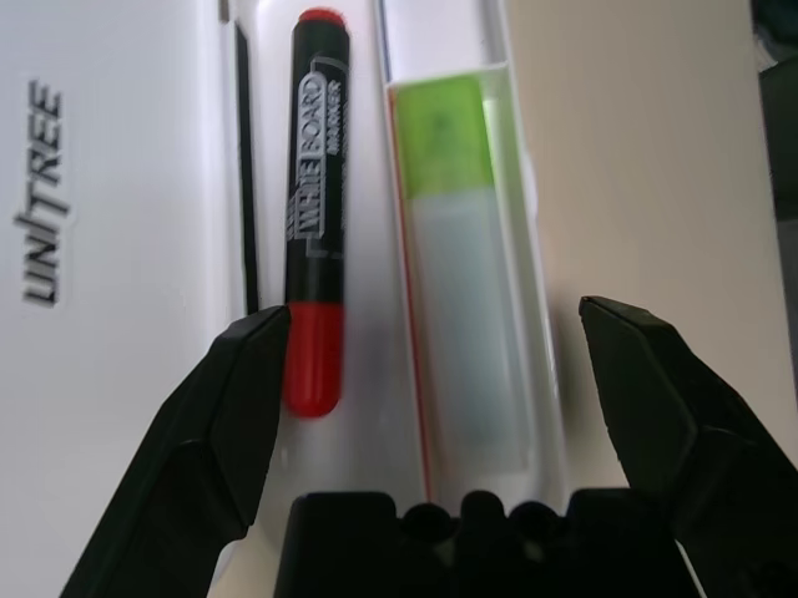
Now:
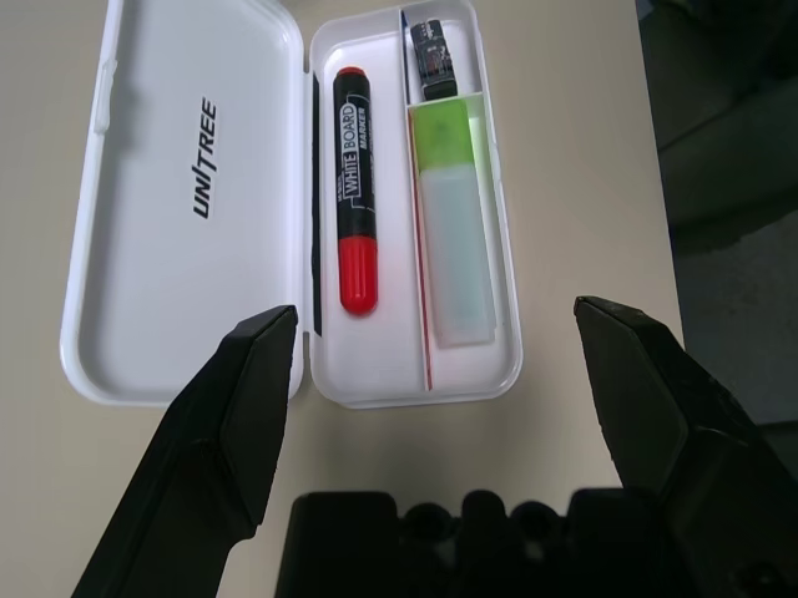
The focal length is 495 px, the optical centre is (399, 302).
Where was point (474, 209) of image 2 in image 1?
[493, 258]
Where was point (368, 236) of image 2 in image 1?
[330, 301]
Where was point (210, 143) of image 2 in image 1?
[52, 166]
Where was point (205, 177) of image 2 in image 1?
[45, 231]
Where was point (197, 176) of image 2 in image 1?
[29, 232]
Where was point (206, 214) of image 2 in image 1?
[52, 299]
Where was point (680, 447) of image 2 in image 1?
on the gripper
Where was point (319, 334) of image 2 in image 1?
hidden
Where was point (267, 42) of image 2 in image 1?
out of view
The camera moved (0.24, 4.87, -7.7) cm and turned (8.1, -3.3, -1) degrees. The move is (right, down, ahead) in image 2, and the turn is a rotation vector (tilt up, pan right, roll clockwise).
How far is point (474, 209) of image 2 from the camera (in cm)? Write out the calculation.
Match in image 1: (493, 258)
Lens distortion: small
Without the rotation = (493, 258) rotated by (-8.1, 3.3, 1) degrees = (523, 330)
Shift in y = 330 - 209 = 121 px
Pixels from centre = 330 - 302 = 28 px
Depth = (focal length × move down - pixels from centre × move ahead) / shift = (495 × 4.87 - 28 × (-7.7)) / 121 = (2410.65 - (-215.6)) / 121 = 2626.25 / 121 = 21.7 cm
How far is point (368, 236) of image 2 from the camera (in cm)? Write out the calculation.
Match in image 1: (330, 301)
Lens distortion: small
Without the rotation = (330, 301) rotated by (-8.1, 3.3, 1) degrees = (358, 370)
Shift in y = 370 - 236 = 134 px
Pixels from centre = 370 - 302 = 68 px
Depth = (focal length × move down - pixels from centre × move ahead) / shift = (495 × 4.87 - 68 × (-7.7)) / 134 = (2410.65 - (-523.6)) / 134 = 2934.25 / 134 = 21.9 cm
